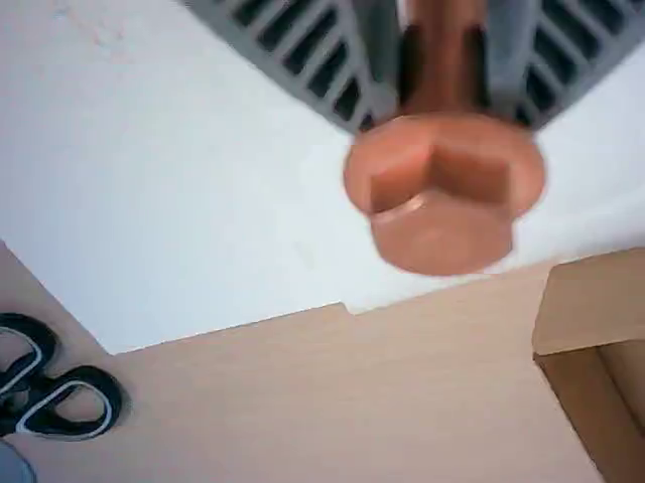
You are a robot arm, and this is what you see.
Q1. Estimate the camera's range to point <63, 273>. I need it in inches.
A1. 9.8 inches

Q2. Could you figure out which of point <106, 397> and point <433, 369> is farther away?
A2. point <433, 369>

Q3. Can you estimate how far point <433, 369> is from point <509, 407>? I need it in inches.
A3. 2.0 inches

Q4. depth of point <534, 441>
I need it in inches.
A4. 11.2 inches

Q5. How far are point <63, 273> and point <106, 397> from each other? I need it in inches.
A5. 2.9 inches

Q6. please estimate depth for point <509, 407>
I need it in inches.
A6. 11.1 inches

